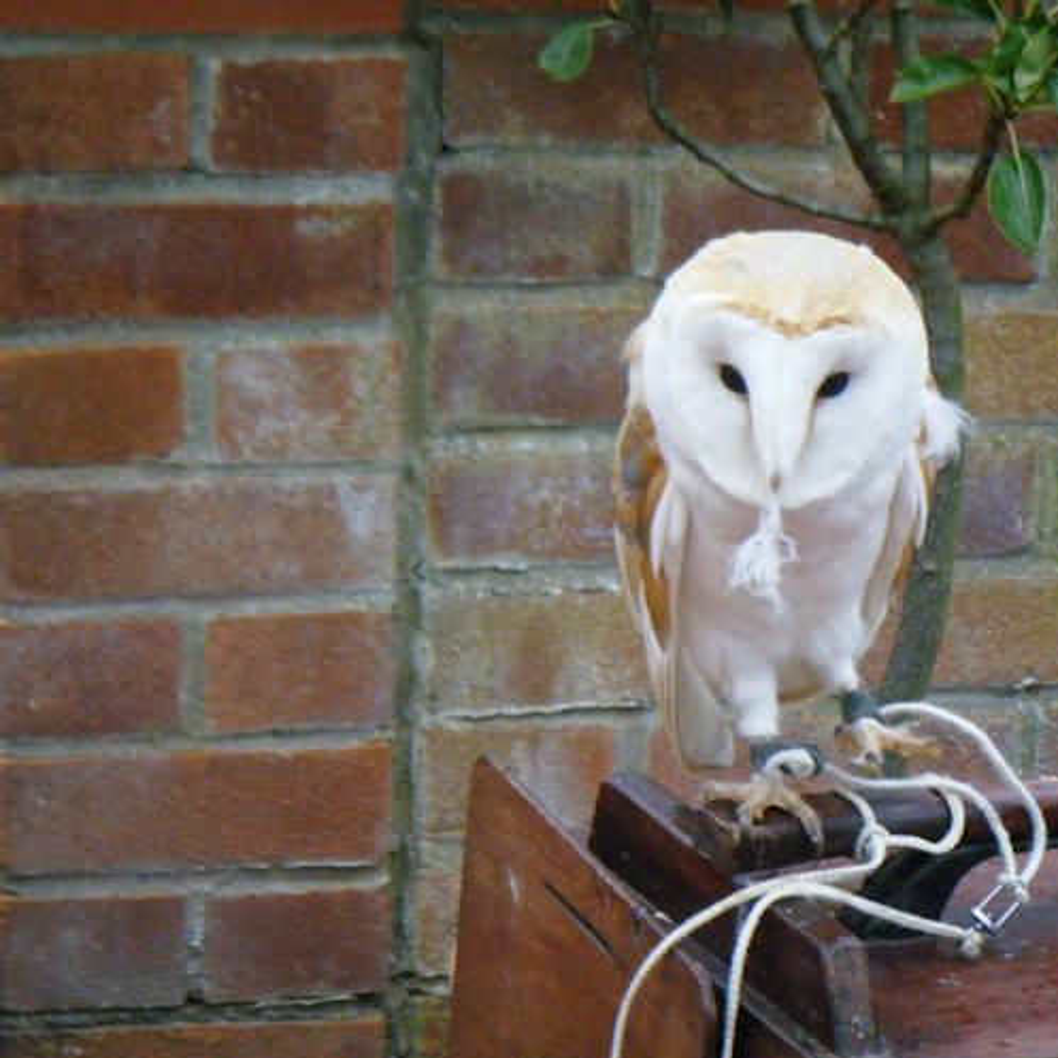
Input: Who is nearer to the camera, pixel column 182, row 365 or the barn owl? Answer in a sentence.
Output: That's the barn owl.
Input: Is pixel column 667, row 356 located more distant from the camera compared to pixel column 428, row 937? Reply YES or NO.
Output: NO
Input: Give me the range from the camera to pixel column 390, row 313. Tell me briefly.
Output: About 2.53 meters.
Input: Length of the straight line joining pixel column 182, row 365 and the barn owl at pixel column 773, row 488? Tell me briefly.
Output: Somewhere around 0.65 meters.
